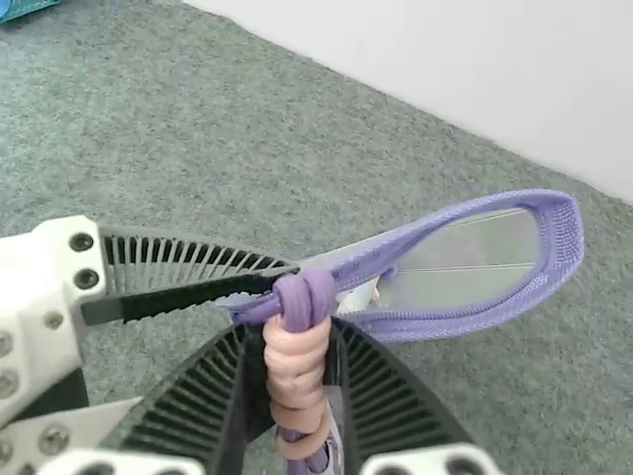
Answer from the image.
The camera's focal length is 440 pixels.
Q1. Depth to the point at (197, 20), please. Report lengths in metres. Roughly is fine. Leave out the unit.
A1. 0.50

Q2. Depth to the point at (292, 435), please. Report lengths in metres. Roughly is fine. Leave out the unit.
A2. 0.12

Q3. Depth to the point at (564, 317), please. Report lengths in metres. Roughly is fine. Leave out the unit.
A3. 0.38

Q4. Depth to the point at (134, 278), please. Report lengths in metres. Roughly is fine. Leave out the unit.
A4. 0.13

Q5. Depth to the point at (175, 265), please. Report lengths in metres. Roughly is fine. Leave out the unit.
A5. 0.14

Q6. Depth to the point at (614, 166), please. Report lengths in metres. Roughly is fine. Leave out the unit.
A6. 0.44

